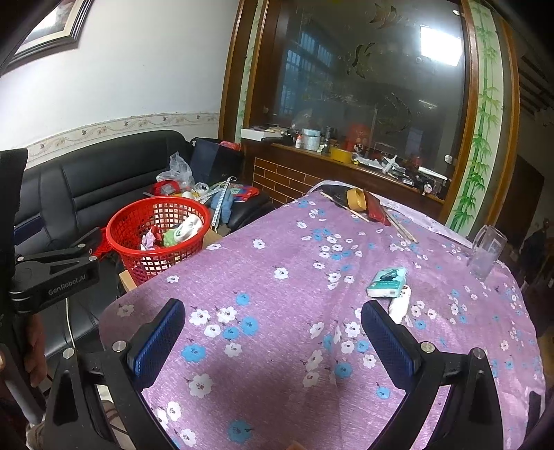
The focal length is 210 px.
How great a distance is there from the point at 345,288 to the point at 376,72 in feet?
3.74

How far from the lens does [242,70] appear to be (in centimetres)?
117.4

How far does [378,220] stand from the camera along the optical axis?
576 millimetres

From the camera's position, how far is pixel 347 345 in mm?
233

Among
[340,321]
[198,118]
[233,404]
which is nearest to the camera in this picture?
[233,404]

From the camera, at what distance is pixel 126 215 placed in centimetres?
36.9

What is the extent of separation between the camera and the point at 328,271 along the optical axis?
0.36m

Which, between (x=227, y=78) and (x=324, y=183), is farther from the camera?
(x=227, y=78)

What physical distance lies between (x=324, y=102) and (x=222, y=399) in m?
1.34

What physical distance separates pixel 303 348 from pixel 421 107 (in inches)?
45.72

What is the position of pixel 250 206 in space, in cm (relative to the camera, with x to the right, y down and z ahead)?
(-11.8, -17.2, 111.1)

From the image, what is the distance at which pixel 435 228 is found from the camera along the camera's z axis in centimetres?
61.5

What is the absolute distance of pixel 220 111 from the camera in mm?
1301

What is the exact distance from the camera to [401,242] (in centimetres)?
49.8

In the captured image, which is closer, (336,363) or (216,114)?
(336,363)

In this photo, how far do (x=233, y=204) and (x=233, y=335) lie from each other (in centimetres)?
91.5

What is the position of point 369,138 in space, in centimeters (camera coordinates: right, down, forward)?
(50.6, -53.3, 95.0)
